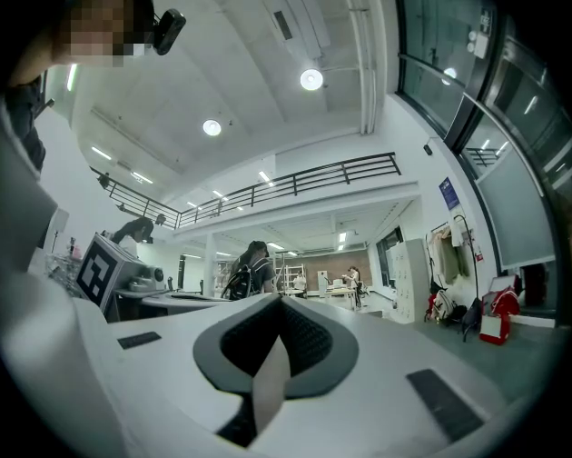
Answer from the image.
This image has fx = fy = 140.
So how far away from us is point (x=377, y=273) in this picture?
Around 5.30 metres

Point (x=372, y=171) vs point (x=199, y=128): is the first one nearer the camera? (yes/no)
Yes

i need the depth for point (x=173, y=123)
Around 3.12 metres

Which one is farther, camera-wise: point (x=212, y=266) or point (x=198, y=171)?
Point (x=198, y=171)

Along the viewing direction, how far away is point (x=364, y=145)?
Around 3.09 metres

Straight-line distance, point (x=377, y=273) to point (x=173, y=123)?
Around 9.86 metres

